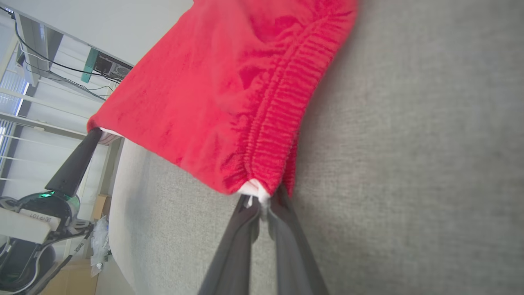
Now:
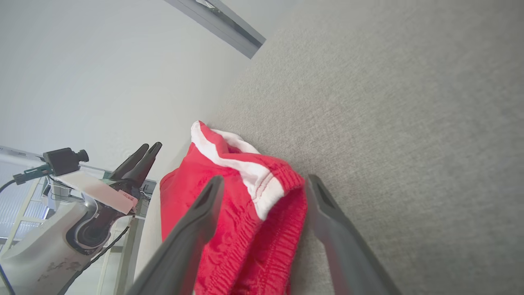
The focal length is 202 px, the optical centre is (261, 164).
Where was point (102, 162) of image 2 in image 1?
[86, 33]
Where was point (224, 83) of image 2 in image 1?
out of view
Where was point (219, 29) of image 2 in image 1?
out of view
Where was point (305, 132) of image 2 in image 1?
out of view
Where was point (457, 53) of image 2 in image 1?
out of view
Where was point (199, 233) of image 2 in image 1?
on the gripper
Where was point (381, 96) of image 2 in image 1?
out of view
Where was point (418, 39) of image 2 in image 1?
out of view
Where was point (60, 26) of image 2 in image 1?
out of view
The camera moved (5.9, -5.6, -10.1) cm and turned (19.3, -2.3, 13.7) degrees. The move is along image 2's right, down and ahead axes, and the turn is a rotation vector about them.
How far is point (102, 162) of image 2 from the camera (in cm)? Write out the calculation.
Match in image 1: (86, 33)
Lens distortion: too large to triangulate
Depth by eye: about 102.8 cm
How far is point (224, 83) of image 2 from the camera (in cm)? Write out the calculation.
Match in image 1: out of view, so can't triangulate
Depth by eye: about 67.2 cm
